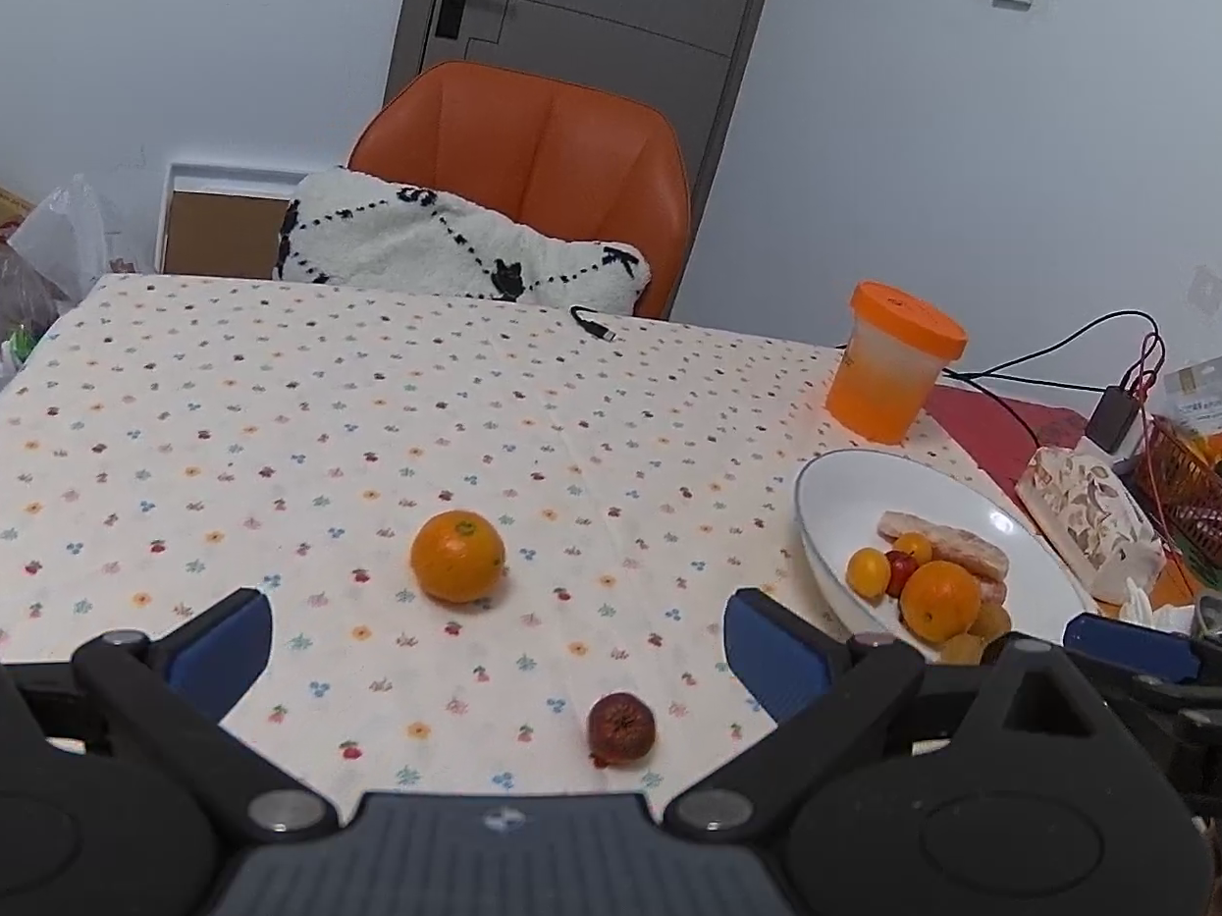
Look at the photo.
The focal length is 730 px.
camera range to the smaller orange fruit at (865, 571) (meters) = 0.340
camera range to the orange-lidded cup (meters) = 0.482
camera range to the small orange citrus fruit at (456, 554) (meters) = 0.285
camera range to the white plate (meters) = 0.398
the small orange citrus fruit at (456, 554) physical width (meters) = 0.038
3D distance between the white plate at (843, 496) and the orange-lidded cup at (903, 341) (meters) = 0.164
